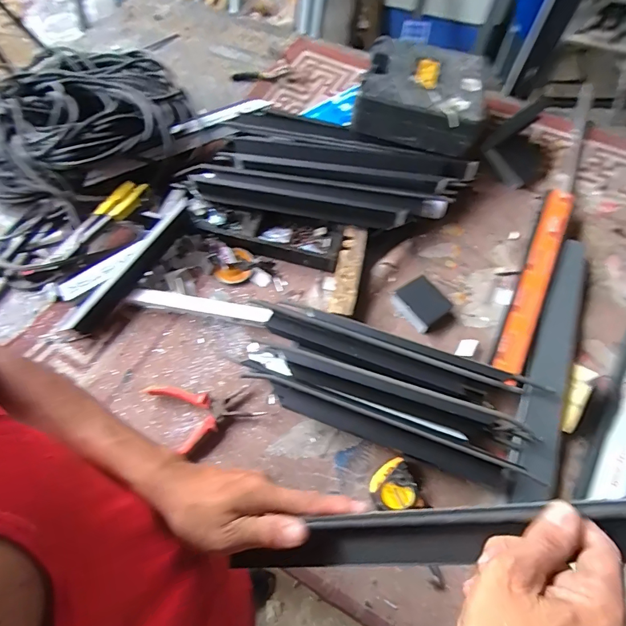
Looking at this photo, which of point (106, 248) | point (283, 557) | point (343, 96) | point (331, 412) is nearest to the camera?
point (283, 557)

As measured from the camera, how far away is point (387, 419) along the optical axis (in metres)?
0.618

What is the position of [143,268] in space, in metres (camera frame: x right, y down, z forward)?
(-0.322, -0.082, 0.737)

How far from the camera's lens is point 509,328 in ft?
2.340

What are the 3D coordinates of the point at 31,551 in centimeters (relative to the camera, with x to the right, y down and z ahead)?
(-13.8, 11.7, 17.9)

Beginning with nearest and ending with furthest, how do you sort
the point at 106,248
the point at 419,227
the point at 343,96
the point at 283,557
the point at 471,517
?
the point at 471,517 → the point at 283,557 → the point at 106,248 → the point at 419,227 → the point at 343,96

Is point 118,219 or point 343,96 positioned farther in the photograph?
point 343,96

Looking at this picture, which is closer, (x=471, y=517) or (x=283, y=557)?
(x=471, y=517)

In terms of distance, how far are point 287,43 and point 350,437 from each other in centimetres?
104.7

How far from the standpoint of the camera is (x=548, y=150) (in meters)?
0.957

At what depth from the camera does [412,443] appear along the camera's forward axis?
62.6 centimetres

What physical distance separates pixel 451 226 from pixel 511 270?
0.146 m

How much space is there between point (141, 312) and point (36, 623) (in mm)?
608

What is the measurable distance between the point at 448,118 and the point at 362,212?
9.56 inches

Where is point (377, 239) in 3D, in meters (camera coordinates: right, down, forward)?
(0.132, -0.152, 0.867)

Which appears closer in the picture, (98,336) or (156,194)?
(98,336)

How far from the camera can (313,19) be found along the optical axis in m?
1.752

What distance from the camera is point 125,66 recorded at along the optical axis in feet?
2.845

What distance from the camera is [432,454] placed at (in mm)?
617

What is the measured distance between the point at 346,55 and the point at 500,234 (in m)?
0.639

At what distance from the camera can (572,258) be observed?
78.4 centimetres

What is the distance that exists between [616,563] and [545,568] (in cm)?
3.9

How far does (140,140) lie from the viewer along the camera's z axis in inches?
31.33
